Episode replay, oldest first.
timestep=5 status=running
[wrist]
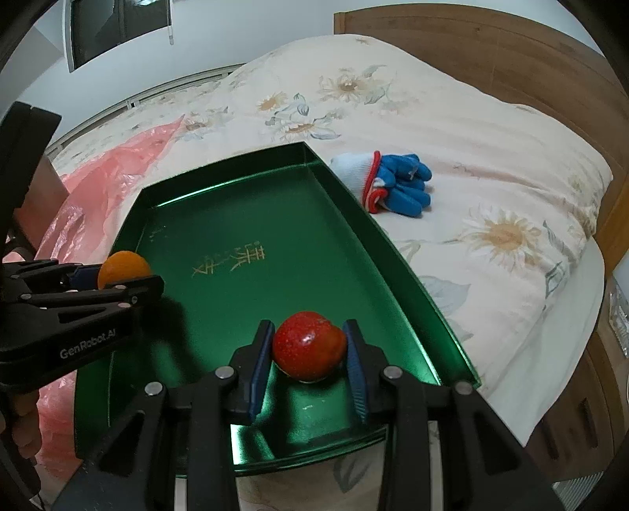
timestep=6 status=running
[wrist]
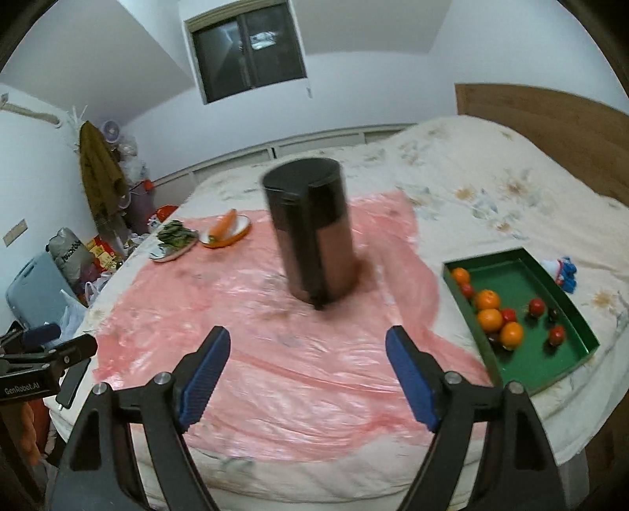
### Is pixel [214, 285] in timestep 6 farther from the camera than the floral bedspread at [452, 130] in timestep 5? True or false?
True.

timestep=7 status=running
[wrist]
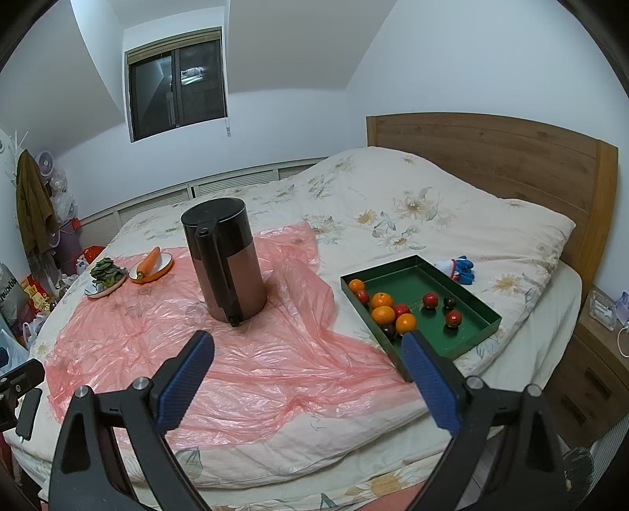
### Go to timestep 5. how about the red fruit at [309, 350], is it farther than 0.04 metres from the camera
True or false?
True.

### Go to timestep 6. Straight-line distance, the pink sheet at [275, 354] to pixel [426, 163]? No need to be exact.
Roughly 0.91 metres.

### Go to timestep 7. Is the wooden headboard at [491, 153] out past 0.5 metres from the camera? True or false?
True.

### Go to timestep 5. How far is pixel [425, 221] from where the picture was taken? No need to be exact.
Roughly 0.21 metres.

